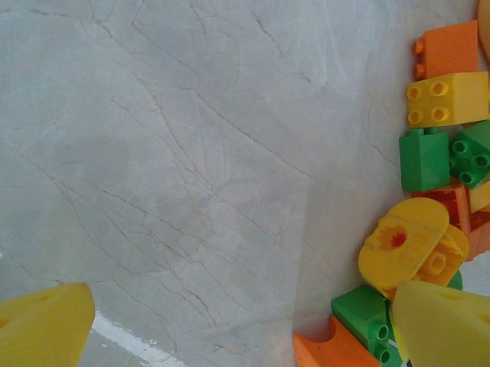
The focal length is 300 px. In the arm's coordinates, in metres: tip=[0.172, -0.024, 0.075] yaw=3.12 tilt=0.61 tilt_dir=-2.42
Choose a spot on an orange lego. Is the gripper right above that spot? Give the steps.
Orange lego: at (446, 49)
Spot straight below the gripper: (183, 249)
Error right in the image ≈ 0.169 m
Error up in the image ≈ 0.117 m
Image right, in the arm's axes = (cos(yaw), sin(yaw)) = (cos(3.12), sin(3.12)) = (-1.000, 0.022)
Image up, in the arm's axes = (-sin(yaw), cos(yaw)) = (-0.022, -1.000)
Move = error right · image right + error up · image up = 0.169 · (-1.000, 0.022) + 0.117 · (-0.022, -1.000) = (-0.172, -0.113) m
Goal = tip + move = (0.172, -0.024) + (-0.172, -0.113) = (0.000, -0.137) m
Distance to move = √((-0.172)² + (-0.113)²) = 0.206 m
Lined up (within 0.02 m)? 0.206 ≥ 0.02, so no
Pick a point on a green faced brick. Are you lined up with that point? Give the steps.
Green faced brick: at (360, 309)
Spot straight below the gripper: (183, 249)
Error right in the image ≈ 0.105 m
Error up in the image ≈ -0.047 m
Image right, in the arm's axes = (cos(yaw), sin(yaw)) = (cos(3.12), sin(3.12)) = (-1.000, 0.022)
Image up, in the arm's axes = (-sin(yaw), cos(yaw)) = (-0.022, -1.000)
Move = error right · image right + error up · image up = 0.105 · (-1.000, 0.022) + (-0.047) · (-0.022, -1.000) = (-0.104, 0.049) m
Goal = tip + move = (0.172, -0.024) + (-0.104, 0.049) = (0.068, 0.025) m
Distance to move = √((-0.104)² + 0.049²) = 0.115 m
Lined up (within 0.02 m)? 0.115 ≥ 0.02, so no
